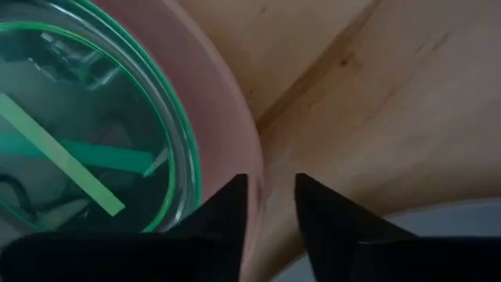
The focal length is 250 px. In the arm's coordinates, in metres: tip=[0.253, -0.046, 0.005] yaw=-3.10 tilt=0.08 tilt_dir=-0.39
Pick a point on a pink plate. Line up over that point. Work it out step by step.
Pink plate: pixel (235, 117)
Going straight down, the gripper lands at: (275, 170)
Error right in the picture ≈ -0.019 m
Error up in the picture ≈ 0.028 m
Picture right, in the arm's axes = (cos(yaw), sin(yaw)) = (cos(-3.10), sin(-3.10)) = (-0.999, -0.042)
Picture up, in the arm's axes = (-sin(yaw), cos(yaw)) = (0.042, -0.999)
Move = error right * picture right + error up * picture up = -0.019 * (-0.999, -0.042) + 0.028 * (0.042, -0.999) = (0.020, -0.027) m
Target = tip + move = (0.253, -0.046) + (0.020, -0.027) = (0.273, -0.073) m
Distance to move = sqrt(0.020^2 + (-0.027)^2) = 0.034 m
Lined up to begin with (within 0.02 m)? 0.034 >= 0.02, so no
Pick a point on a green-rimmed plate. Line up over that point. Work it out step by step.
Green-rimmed plate: pixel (94, 141)
Going straight down, the gripper lands at: (275, 170)
Error right in the picture ≈ -0.092 m
Error up in the picture ≈ 0.014 m
Picture right, in the arm's axes = (cos(yaw), sin(yaw)) = (cos(-3.10), sin(-3.10)) = (-0.999, -0.042)
Picture up, in the arm's axes = (-sin(yaw), cos(yaw)) = (0.042, -0.999)
Move = error right * picture right + error up * picture up = -0.092 * (-0.999, -0.042) + 0.014 * (0.042, -0.999) = (0.092, -0.010) m
Target = tip + move = (0.253, -0.046) + (0.092, -0.010) = (0.345, -0.056) m
Distance to move = sqrt(0.092^2 + (-0.010)^2) = 0.093 m
Lined up to begin with (within 0.02 m)? 0.093 >= 0.02, so no
